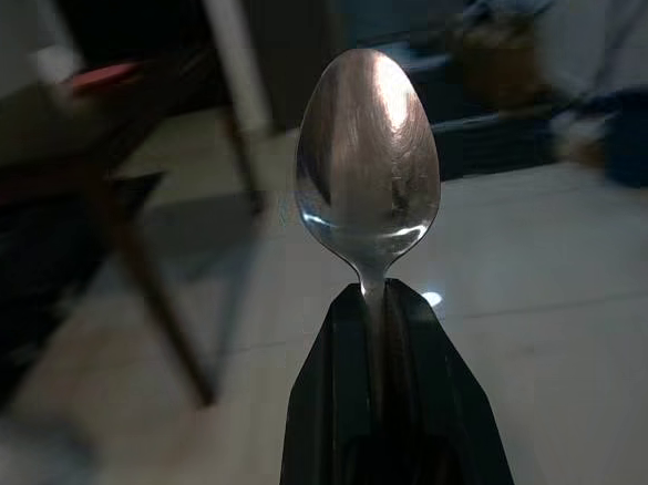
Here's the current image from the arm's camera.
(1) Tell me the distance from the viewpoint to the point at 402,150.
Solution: about 11.5 cm
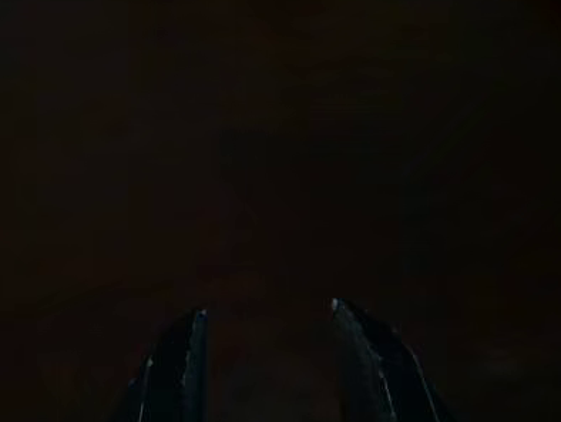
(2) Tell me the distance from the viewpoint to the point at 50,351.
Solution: about 15.2 cm
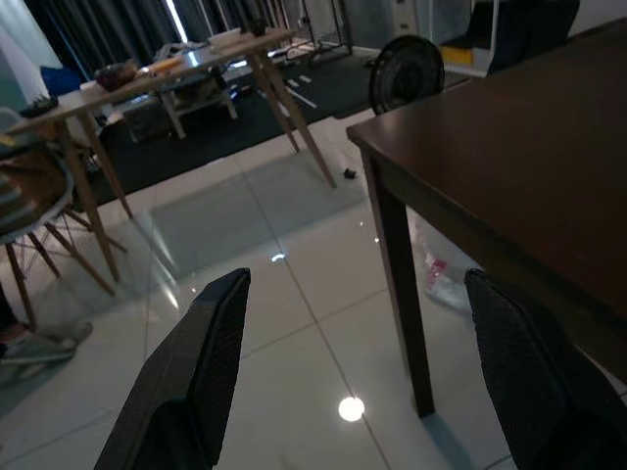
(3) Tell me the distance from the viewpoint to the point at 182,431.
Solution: about 7.0 cm
